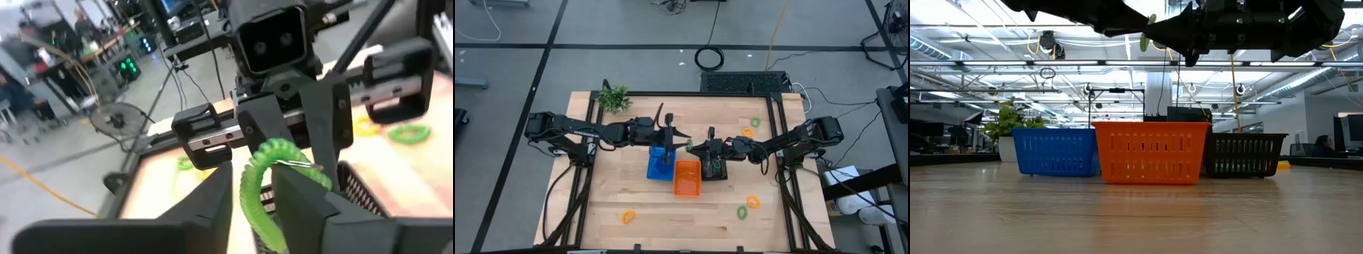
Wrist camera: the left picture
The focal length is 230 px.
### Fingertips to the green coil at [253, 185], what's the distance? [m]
0.01 m.

